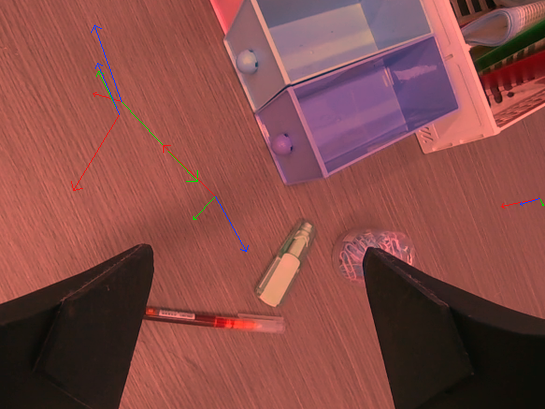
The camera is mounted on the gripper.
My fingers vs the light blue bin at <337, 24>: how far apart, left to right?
Right: 7.8 centimetres
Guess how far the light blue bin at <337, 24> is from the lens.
37.9 centimetres
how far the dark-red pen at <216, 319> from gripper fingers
18.6 centimetres
